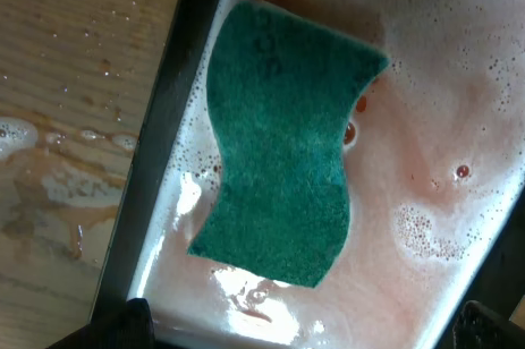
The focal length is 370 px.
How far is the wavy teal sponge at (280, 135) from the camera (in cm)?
17.2
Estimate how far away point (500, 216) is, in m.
0.20
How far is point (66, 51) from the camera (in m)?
0.17
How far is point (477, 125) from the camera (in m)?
0.18
